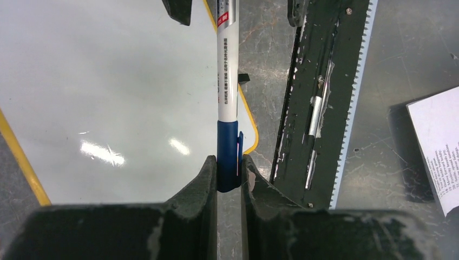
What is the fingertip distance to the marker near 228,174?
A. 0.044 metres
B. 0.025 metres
B
